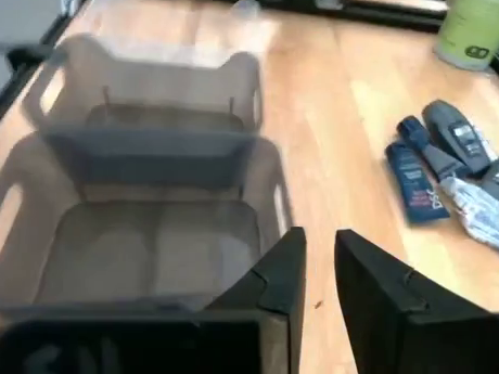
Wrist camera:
For the dark blue tube near <412, 179> to have a smaller x coordinate than the silvery sachet near <490, 221>, which way must the x-axis increase across the image: left or right?
Answer: right
If you removed whichever of the dark blue tube near <412, 179> or the silvery sachet near <490, 221> is further right in the image, which would remain?
Answer: the dark blue tube
